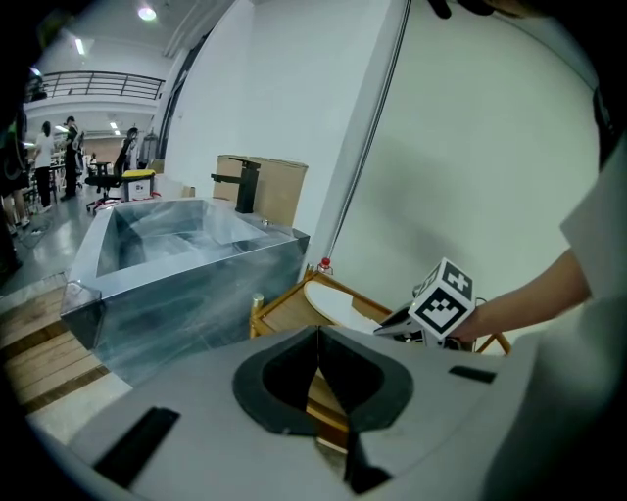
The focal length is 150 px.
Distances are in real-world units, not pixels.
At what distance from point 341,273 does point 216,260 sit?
527mm

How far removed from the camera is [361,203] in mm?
545

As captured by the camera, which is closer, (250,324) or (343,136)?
(250,324)

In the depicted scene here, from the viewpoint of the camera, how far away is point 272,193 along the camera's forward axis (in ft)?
1.67

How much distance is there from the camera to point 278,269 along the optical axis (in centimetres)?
37.4

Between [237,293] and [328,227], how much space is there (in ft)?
1.27

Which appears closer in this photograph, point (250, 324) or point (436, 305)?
point (436, 305)

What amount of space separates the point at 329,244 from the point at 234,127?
0.77 meters

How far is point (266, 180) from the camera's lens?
1.677 feet

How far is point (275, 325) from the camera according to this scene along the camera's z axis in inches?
11.36

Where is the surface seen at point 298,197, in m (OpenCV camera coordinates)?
(-0.055, -0.178, 0.469)

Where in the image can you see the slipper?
(337, 306)

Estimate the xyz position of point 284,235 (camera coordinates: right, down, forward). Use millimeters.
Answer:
(-82, -43, 397)

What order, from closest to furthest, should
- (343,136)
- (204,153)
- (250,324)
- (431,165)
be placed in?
(250,324) → (343,136) → (431,165) → (204,153)

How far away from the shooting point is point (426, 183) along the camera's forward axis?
426 mm

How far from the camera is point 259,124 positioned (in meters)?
0.50

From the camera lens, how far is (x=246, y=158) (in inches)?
21.96

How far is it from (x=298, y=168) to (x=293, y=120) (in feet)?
0.66
